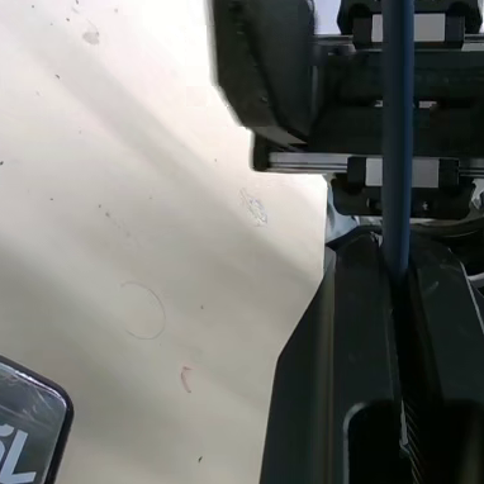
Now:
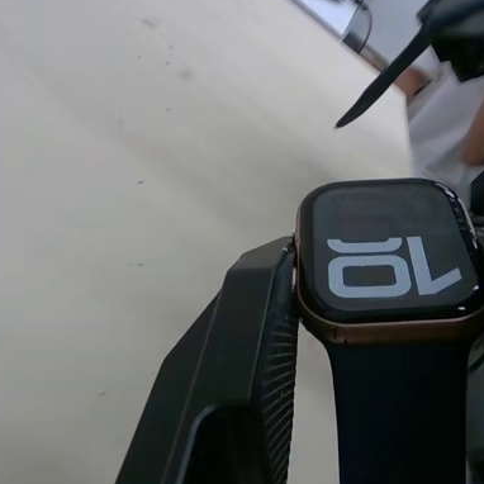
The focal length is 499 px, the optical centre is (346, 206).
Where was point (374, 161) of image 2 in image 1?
hidden
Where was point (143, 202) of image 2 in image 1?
out of view
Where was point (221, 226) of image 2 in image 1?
[92, 209]
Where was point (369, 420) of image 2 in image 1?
moved
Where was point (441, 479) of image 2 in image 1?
on the gripper
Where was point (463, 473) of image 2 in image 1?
on the gripper
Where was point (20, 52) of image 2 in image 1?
out of view
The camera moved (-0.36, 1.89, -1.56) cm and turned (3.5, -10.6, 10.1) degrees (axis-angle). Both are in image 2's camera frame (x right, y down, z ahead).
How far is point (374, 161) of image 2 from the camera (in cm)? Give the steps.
In image 1: hidden, so can't triangulate
Depth by eye: about 40.4 cm
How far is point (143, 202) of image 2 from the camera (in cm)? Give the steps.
In image 1: out of view, so can't triangulate
Depth by eye: about 20.8 cm
